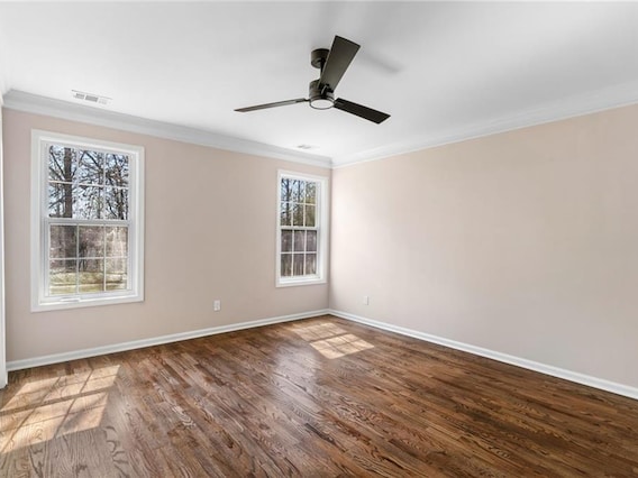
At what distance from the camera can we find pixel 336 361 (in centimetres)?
367

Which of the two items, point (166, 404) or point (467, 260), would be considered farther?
point (467, 260)

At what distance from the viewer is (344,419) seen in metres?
2.54

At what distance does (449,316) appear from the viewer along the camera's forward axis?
421cm

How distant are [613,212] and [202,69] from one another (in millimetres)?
3619

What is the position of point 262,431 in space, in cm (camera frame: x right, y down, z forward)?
(-38, 129, 237)

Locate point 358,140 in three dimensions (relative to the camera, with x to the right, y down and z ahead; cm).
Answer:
(53, -130, 469)

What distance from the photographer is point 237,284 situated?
4.79m

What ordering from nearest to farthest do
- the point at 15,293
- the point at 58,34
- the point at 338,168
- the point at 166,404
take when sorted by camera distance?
1. the point at 58,34
2. the point at 166,404
3. the point at 15,293
4. the point at 338,168

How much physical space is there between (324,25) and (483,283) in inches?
121

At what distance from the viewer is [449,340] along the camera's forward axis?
4.21m

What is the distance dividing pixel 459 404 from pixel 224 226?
10.9 ft

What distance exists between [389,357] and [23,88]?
14.1 ft

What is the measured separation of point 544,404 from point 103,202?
4591mm

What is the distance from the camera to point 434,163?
438 cm

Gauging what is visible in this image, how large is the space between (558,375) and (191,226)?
4.22m

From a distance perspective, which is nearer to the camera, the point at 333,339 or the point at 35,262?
the point at 35,262

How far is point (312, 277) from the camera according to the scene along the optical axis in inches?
227

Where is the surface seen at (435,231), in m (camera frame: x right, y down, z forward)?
(1.44, -0.09, 4.37)

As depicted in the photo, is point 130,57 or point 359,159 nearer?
point 130,57

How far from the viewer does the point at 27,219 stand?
3.36 meters

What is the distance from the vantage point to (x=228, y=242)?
4.69m

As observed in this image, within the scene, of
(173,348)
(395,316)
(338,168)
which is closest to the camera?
(173,348)
